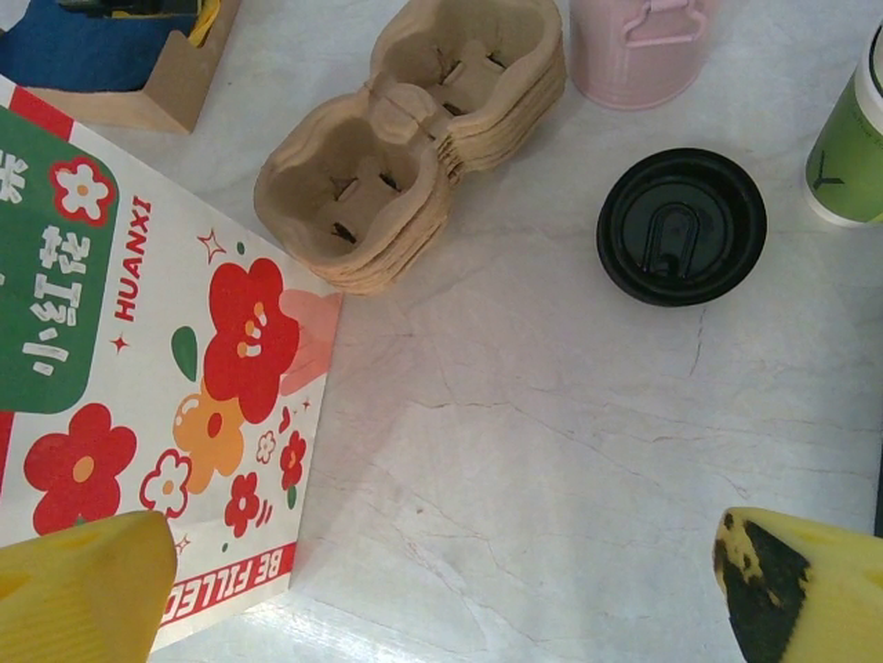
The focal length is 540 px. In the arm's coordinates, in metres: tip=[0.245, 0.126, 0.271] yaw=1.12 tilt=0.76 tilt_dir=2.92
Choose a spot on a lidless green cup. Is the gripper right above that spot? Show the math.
Lidless green cup: at (853, 152)
Where the gripper would land: (530, 501)
Offset right in the image ≈ 0.176 m
Offset up in the image ≈ 0.169 m
Image right, in the arm's axes = (cos(yaw), sin(yaw)) = (cos(1.12), sin(1.12)) = (0.436, 0.900)
Image up, in the arm's axes = (-sin(yaw), cos(yaw)) = (-0.900, 0.436)
Move = offset right · image right + offset up · image up = 0.176 · (0.436, 0.900) + 0.169 · (-0.900, 0.436) = (-0.075, 0.232) m
Target = tip + move = (0.245, 0.126) + (-0.075, 0.232) = (0.170, 0.358) m
Distance to move = √((-0.075)² + 0.232²) = 0.244 m
Lined up (within 0.02 m)? 0.244 ≥ 0.02, so no
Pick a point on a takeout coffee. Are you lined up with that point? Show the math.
Takeout coffee: at (683, 227)
Where the gripper would land: (530, 501)
Offset right in the image ≈ 0.101 m
Offset up in the image ≈ 0.158 m
Image right, in the arm's axes = (cos(yaw), sin(yaw)) = (cos(1.12), sin(1.12)) = (0.436, 0.900)
Image up, in the arm's axes = (-sin(yaw), cos(yaw)) = (-0.900, 0.436)
Move = offset right · image right + offset up · image up = 0.101 · (0.436, 0.900) + 0.158 · (-0.900, 0.436) = (-0.098, 0.160) m
Target = tip + move = (0.245, 0.126) + (-0.098, 0.160) = (0.147, 0.286) m
Distance to move = √((-0.098)² + 0.160²) = 0.188 m
Lined up (within 0.02 m)? 0.188 ≥ 0.02, so no
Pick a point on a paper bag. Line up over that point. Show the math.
Paper bag: at (152, 359)
Where the gripper would land: (530, 501)
Offset right in the image ≈ -0.142 m
Offset up in the image ≈ 0.060 m
Image right, in the arm's axes = (cos(yaw), sin(yaw)) = (cos(1.12), sin(1.12)) = (0.436, 0.900)
Image up, in the arm's axes = (-sin(yaw), cos(yaw)) = (-0.900, 0.436)
Move = offset right · image right + offset up · image up = -0.142 · (0.436, 0.900) + 0.060 · (-0.900, 0.436) = (-0.116, -0.102) m
Target = tip + move = (0.245, 0.126) + (-0.116, -0.102) = (0.129, 0.024) m
Distance to move = √((-0.116)² + (-0.102)²) = 0.154 m
Lined up before the move (within 0.02 m)? 0.154 ≥ 0.02, so no
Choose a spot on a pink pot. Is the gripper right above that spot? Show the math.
Pink pot: at (636, 49)
Where the gripper would land: (530, 501)
Offset right in the image ≈ 0.082 m
Offset up in the image ≈ 0.261 m
Image right, in the arm's axes = (cos(yaw), sin(yaw)) = (cos(1.12), sin(1.12)) = (0.436, 0.900)
Image up, in the arm's axes = (-sin(yaw), cos(yaw)) = (-0.900, 0.436)
Move = offset right · image right + offset up · image up = 0.082 · (0.436, 0.900) + 0.261 · (-0.900, 0.436) = (-0.199, 0.188) m
Target = tip + move = (0.245, 0.126) + (-0.199, 0.188) = (0.046, 0.314) m
Distance to move = √((-0.199)² + 0.188²) = 0.274 m
Lined up (within 0.02 m)? 0.274 ≥ 0.02, so no
